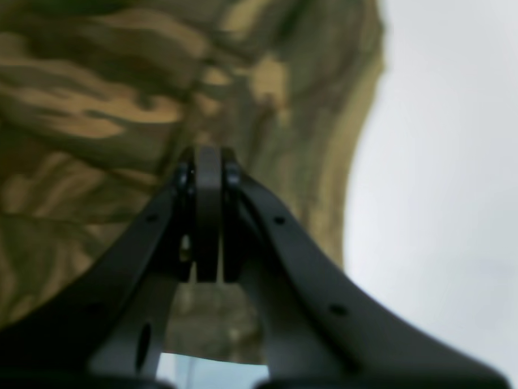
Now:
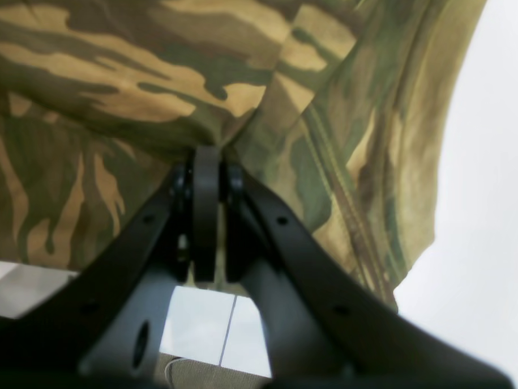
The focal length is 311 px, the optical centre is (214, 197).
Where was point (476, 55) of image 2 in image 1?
[373, 145]
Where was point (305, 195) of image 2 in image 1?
hidden
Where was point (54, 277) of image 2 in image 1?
hidden
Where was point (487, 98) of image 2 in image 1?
[388, 177]
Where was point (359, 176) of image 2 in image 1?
hidden
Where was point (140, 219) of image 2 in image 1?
on the gripper
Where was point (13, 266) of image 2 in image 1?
hidden
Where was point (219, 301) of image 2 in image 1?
[187, 361]
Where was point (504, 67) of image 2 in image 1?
[397, 153]
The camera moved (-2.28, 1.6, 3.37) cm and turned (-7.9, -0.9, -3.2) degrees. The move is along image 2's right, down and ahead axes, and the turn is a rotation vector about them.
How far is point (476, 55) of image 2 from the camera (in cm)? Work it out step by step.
In image 1: (373, 145)
Lens distortion: small
With the camera's turn undone = (373, 145) rotated by (7.9, 0.9, 3.2) degrees = (388, 109)
Shift in x = 388 - 476 = -88 px
Pixels from centre = 388 - 214 = 174 px
Depth = (focal length * move right - pixels from centre * move ahead) / shift = (311 * (-2.28) - 174 * 3.37) / (-88) = (-709.08 - 586.38) / (-88) = -1295.46 / (-88) = 14.7 cm
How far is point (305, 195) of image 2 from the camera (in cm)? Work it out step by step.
In image 1: hidden, so can't triangulate
Depth by eye: about 14.7 cm
